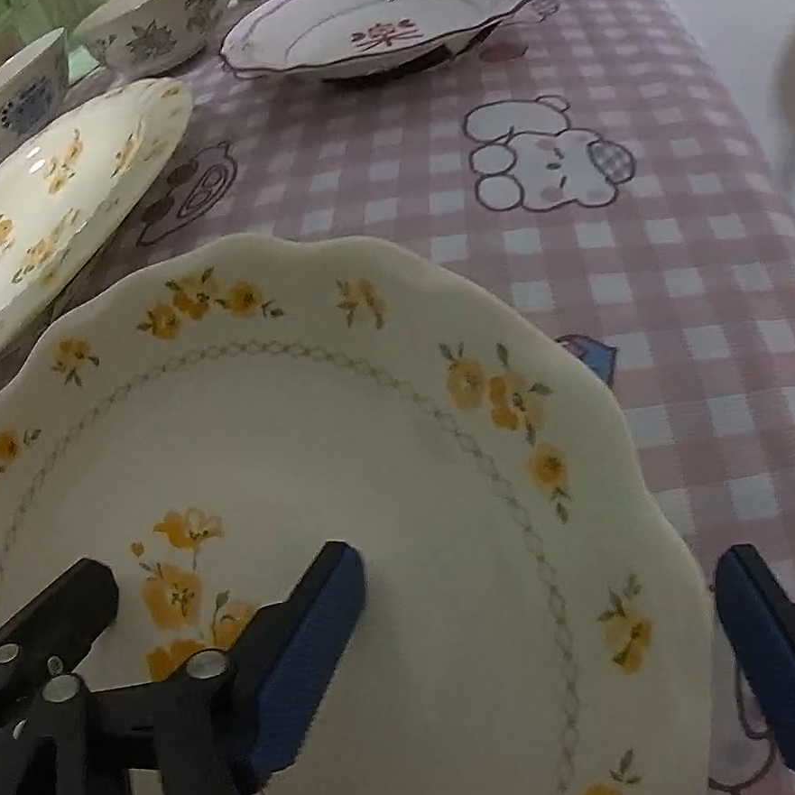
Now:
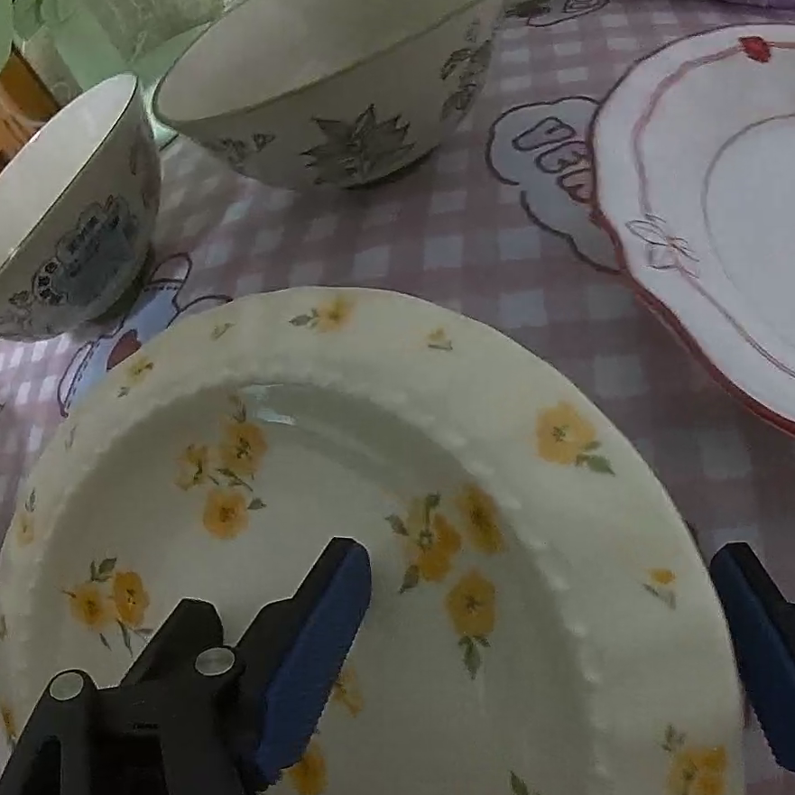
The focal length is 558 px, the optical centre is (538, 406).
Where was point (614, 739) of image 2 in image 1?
[140, 152]
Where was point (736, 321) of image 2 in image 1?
[256, 59]
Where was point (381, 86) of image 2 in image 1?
[157, 11]
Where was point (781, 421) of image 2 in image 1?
[243, 70]
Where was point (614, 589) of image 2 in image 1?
[161, 117]
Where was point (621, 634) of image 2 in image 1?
[157, 126]
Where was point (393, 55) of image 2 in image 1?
out of view
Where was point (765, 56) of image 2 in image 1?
out of view
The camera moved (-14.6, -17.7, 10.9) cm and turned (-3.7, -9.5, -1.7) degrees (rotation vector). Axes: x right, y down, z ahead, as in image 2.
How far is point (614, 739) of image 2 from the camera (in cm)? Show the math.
In image 1: (140, 152)
Lens distortion: too large to triangulate
Estimated depth: about 7.9 cm
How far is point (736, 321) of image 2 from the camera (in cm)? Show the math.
In image 1: (256, 59)
Lens distortion: too large to triangulate
Estimated depth: about 11.7 cm
